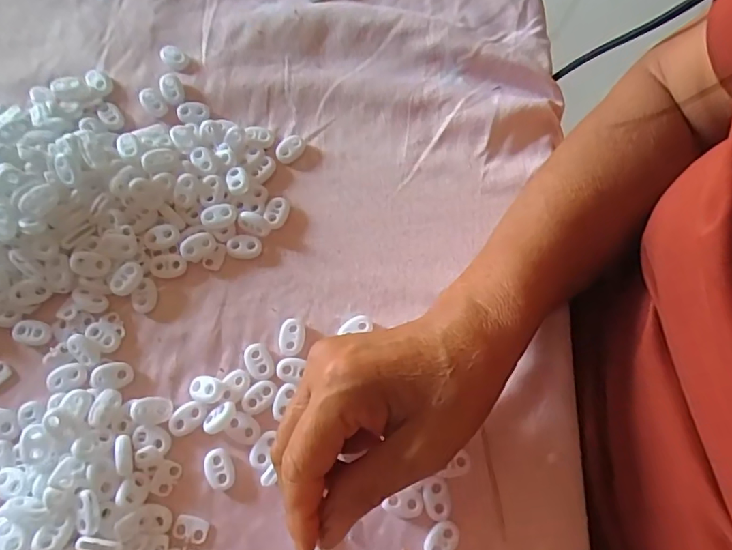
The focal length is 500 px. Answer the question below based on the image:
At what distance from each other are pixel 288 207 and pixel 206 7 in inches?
7.23

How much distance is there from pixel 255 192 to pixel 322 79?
103mm

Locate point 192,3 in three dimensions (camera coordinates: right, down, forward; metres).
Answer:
(-0.134, -0.209, 0.389)

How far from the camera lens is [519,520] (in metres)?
0.282

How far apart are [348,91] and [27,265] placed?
23.8cm

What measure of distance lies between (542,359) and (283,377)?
156 mm

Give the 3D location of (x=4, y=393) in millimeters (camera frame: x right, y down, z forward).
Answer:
(-213, 70, 297)

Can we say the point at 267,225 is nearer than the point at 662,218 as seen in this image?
No

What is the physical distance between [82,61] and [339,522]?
362 millimetres

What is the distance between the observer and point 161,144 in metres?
0.337

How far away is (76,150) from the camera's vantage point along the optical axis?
0.316m

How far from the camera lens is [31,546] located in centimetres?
25.0

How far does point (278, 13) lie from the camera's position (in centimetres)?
38.6

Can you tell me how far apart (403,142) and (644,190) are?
0.155 metres

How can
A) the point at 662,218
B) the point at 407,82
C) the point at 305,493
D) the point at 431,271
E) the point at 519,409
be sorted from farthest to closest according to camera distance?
1. the point at 407,82
2. the point at 431,271
3. the point at 519,409
4. the point at 662,218
5. the point at 305,493

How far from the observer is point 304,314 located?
0.318m

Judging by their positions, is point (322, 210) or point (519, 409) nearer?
point (519, 409)

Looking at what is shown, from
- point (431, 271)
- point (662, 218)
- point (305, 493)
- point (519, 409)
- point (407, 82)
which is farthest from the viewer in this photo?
point (407, 82)

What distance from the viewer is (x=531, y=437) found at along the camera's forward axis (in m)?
0.295

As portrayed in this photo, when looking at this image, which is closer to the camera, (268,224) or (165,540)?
(165,540)

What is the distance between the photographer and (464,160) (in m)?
0.355

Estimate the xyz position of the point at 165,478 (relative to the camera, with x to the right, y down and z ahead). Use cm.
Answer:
(-11.2, 11.4, 28.3)

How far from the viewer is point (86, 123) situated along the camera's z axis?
13.15 inches
